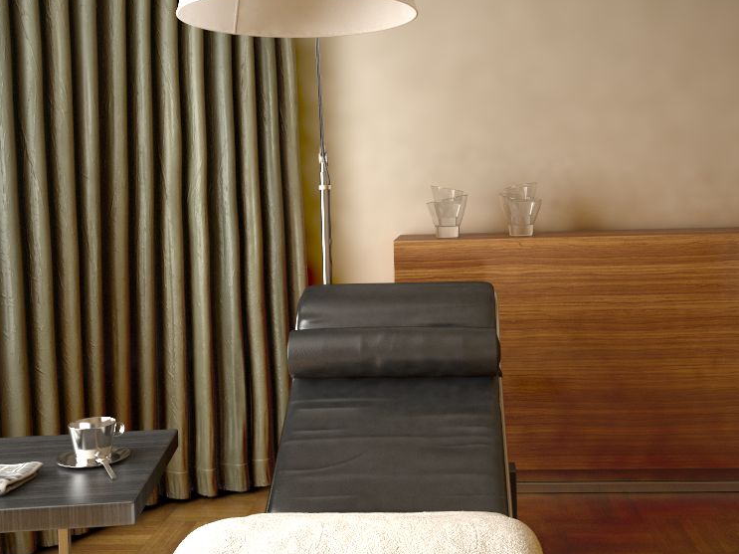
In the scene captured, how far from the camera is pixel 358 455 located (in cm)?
222

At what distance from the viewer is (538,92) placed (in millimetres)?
3395

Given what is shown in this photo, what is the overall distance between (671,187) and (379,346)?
5.41 feet

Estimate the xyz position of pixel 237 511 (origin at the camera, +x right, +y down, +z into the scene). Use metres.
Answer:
(-0.45, 0.79, 3.07)

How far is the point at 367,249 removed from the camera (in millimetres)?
3525

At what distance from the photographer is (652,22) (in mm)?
3324

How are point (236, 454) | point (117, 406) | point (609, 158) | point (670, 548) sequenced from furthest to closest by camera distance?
point (609, 158) > point (236, 454) > point (117, 406) > point (670, 548)

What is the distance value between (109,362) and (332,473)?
1.13 meters

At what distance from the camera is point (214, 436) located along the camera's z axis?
3158mm

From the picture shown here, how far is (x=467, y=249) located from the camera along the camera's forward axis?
305 cm

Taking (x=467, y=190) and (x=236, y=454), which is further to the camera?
(x=467, y=190)

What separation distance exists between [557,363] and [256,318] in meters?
1.08

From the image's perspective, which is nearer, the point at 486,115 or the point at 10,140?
the point at 10,140

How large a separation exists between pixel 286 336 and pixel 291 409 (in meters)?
0.92

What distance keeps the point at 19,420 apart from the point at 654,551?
1911mm

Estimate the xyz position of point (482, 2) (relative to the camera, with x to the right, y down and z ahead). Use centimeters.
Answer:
(45, -108, 338)

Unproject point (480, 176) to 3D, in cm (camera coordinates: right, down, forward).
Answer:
(44, -40, 345)

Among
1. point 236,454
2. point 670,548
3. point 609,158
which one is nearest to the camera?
point 670,548

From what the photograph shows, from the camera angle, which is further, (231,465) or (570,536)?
(231,465)

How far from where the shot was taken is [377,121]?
3.47 metres

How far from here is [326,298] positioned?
255 centimetres

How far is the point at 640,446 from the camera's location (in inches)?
120

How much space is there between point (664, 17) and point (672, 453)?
64.7 inches
